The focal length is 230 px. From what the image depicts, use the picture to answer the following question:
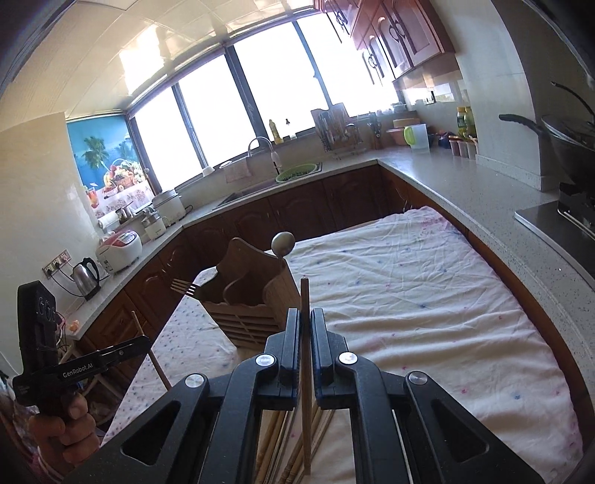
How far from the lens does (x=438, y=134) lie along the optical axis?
3.674 ft

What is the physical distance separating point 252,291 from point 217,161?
208.7 cm

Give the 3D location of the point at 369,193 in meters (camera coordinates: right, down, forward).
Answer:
(0.411, -0.381, 1.318)

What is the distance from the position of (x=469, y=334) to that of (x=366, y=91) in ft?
6.642

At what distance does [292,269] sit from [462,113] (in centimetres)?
115.5

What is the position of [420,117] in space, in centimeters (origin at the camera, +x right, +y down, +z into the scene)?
(94.6, -110.3, 140.5)

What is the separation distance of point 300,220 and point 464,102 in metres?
1.246

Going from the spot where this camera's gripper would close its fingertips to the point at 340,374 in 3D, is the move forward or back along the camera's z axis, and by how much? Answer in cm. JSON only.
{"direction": "back", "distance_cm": 5.8}

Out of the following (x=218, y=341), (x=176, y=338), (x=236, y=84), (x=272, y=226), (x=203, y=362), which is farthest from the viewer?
(x=236, y=84)

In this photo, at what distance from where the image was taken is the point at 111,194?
1492 mm

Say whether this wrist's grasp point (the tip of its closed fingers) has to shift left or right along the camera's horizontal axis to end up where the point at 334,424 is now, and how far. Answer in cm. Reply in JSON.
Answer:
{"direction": "right", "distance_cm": 3.8}

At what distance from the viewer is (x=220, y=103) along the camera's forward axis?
172.0 centimetres

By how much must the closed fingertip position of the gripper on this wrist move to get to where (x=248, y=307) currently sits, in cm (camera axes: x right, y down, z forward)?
(-7.4, 3.3, 17.0)

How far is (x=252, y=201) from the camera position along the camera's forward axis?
4.652 ft

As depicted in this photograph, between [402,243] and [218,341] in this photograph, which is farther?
[402,243]

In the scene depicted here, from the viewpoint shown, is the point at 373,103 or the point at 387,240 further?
the point at 373,103

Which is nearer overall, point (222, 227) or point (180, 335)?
point (180, 335)

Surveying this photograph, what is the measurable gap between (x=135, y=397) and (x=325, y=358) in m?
0.515

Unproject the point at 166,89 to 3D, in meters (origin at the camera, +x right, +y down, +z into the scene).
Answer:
(-1.401, -1.708, 1.571)

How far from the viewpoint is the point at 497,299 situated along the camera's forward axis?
265 millimetres

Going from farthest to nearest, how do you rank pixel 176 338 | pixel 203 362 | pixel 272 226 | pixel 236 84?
pixel 236 84 > pixel 272 226 > pixel 176 338 > pixel 203 362

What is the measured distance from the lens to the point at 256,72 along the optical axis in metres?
1.554

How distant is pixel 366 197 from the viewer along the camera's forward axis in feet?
4.367

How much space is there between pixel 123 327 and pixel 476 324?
4.478 ft

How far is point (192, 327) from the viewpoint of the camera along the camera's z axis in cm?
49.2

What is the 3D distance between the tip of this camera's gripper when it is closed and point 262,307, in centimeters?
16.8

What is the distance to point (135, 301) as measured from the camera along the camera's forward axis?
100.3cm
